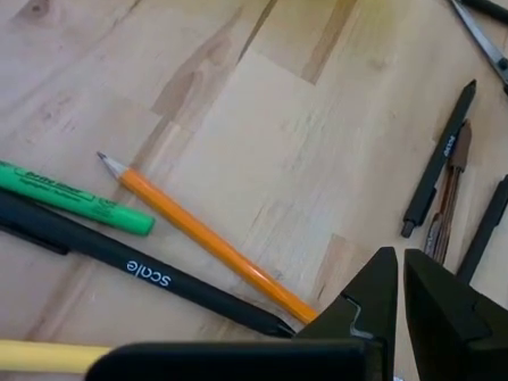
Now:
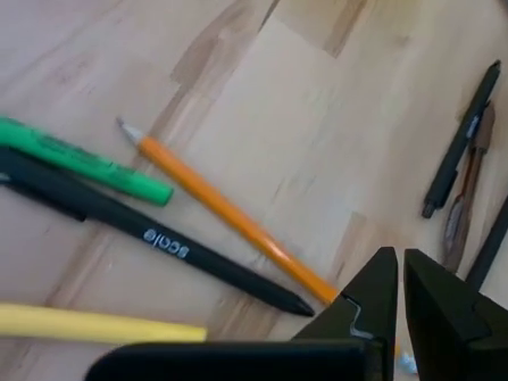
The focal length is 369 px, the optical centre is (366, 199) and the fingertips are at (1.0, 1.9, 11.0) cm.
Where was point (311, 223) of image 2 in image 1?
[292, 247]
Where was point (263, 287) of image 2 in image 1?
[244, 311]
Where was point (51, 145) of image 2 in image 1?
[34, 181]
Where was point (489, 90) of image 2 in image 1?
[465, 109]
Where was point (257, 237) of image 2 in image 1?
[238, 262]
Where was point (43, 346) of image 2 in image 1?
[28, 377]
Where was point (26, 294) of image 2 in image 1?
[8, 329]
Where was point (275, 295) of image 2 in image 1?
[256, 318]
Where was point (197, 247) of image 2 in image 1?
[178, 275]
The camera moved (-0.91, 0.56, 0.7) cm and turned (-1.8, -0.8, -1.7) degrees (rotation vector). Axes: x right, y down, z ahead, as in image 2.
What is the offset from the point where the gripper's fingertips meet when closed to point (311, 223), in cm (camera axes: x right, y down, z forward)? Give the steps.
In image 1: (292, 247)
Lens distortion: small
Without the rotation = (292, 247) rotated by (1.8, 0.8, 1.7) degrees = (296, 233)
Disparity in x = 296 - 311 = -15 px
Pixels from centre = 296 - 366 = -70 px
Depth = (focal length · move right - pixels from centre · move ahead) / disparity = (369 · (-0.91) - (-70) · 0.7) / (-15) = (-335.79 - (-49)) / (-15) = -286.79 / (-15) = 19.1 cm
Right of the camera = (x - centre x) · depth / focal length = (311 - 366) · 19.1 / 369 = -2.8 cm
Down from the camera = (y - centre y) · depth / focal length = (223 - 199) · 19.1 / 369 = 1.2 cm
Offset = (right, down, depth) - fingertips = (-2.8, 1.2, 19.1) - (1.0, 1.9, 11.0) = (-3.8, -0.7, 8.1) cm
Between the fingers? no
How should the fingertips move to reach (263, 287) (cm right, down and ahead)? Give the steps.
In image 1: (244, 311)
Lens distortion: small
Without the rotation = (244, 311) rotated by (1.8, 0.8, 1.7) degrees = (248, 294)
Disparity in x = 248 - 263 = -15 px
Pixels from centre = 248 - 366 = -118 px
Depth = (focal length · move right - pixels from centre · move ahead) / disparity = (369 · (-0.91) - (-118) · 0.7) / (-15) = (-335.79 - (-82.6)) / (-15) = -253.19 / (-15) = 16.9 cm
Right of the camera = (x - centre x) · depth / focal length = (263 - 366) · 16.9 / 369 = -4.7 cm
Down from the camera = (y - centre y) · depth / focal length = (287 - 199) · 16.9 / 369 = 4.0 cm
Offset = (right, down, depth) - fingertips = (-4.7, 4.0, 16.9) - (1.0, 1.9, 11.0) = (-5.7, 2.1, 5.9) cm
Between the fingers? no
